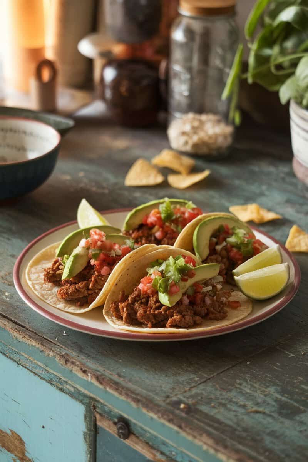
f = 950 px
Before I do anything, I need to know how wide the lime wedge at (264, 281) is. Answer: About 1.1 inches
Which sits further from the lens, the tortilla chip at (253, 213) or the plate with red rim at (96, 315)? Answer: The tortilla chip
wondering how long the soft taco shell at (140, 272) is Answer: About 5.0 inches
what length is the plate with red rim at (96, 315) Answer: About 9.9 inches
